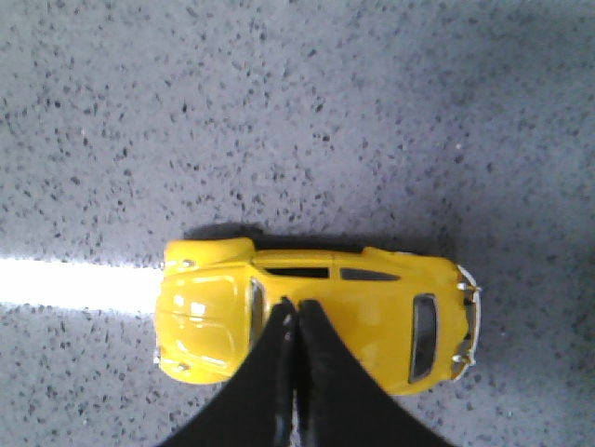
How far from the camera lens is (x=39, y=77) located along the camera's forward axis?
164 millimetres

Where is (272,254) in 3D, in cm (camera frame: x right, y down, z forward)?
(-0.9, 1.3, 14.3)

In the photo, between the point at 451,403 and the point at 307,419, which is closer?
the point at 307,419

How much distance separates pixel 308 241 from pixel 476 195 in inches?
2.51

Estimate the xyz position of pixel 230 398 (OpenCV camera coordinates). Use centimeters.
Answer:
(-1.2, 3.0, 7.5)

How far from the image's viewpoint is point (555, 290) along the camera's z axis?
0.556 feet

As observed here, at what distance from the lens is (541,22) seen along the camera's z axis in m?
0.162

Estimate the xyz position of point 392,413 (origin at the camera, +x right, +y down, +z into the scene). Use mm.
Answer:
(14, 30, 70)

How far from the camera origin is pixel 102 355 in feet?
0.561

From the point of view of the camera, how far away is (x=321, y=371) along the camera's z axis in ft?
0.269

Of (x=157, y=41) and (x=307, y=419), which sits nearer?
(x=307, y=419)

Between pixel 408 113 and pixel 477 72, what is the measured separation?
0.028 metres

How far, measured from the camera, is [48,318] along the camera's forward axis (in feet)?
0.558

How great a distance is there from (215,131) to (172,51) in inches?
1.24

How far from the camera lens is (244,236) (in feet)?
0.551

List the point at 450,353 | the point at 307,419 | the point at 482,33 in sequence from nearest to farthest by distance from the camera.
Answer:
the point at 307,419 < the point at 450,353 < the point at 482,33

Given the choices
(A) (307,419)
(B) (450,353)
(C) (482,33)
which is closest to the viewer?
(A) (307,419)

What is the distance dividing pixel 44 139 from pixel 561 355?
0.674ft

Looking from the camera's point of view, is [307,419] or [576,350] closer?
[307,419]

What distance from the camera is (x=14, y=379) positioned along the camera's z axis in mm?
172

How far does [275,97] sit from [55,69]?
7.9 centimetres

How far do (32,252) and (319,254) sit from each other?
10.8 centimetres

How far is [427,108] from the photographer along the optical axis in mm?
164
